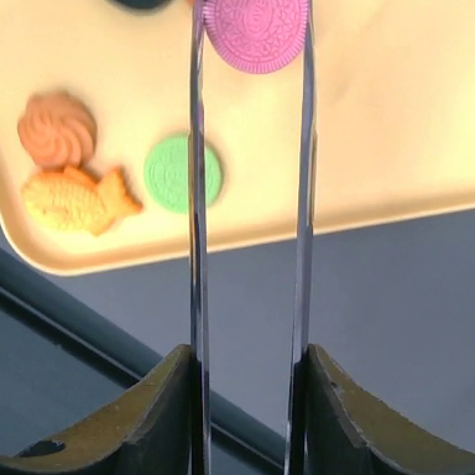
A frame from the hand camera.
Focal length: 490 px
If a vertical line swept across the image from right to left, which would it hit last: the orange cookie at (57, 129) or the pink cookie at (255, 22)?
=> The orange cookie.
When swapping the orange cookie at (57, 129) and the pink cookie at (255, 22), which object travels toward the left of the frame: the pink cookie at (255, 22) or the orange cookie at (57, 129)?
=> The pink cookie.
